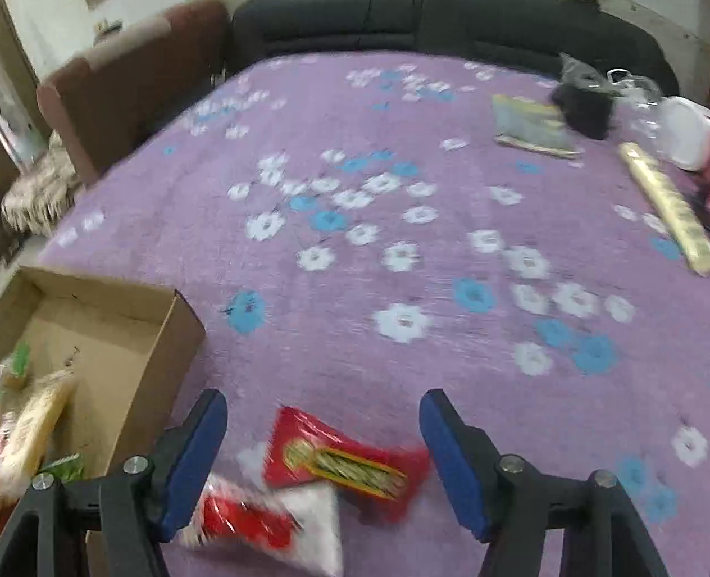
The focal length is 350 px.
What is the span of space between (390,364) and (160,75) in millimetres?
1418

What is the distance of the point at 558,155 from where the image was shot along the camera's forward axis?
0.821ft

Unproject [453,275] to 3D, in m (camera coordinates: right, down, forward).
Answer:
(0.053, -0.007, 0.181)

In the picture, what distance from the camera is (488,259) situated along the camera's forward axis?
0.18m

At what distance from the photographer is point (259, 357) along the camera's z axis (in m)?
0.16

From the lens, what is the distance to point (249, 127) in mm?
323

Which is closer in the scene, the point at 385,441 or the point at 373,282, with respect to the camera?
the point at 385,441

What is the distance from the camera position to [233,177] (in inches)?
10.30

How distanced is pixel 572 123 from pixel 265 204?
12.56 inches

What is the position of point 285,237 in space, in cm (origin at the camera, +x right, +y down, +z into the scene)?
(-4.3, -3.2, 21.0)

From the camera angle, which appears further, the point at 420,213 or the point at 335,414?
the point at 420,213

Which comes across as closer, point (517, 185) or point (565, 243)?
point (565, 243)

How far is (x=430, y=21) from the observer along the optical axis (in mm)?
898

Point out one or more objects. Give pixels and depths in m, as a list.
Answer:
- purple floral cloth (382, 260): 0.192 m
- red-and-white sachet (270, 525): 0.099 m
- red snack packet (343, 463): 0.115 m

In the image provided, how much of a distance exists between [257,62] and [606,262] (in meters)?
1.44

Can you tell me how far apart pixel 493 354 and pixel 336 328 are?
77 millimetres

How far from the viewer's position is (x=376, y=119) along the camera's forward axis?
0.30 m

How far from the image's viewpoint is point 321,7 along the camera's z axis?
0.96m
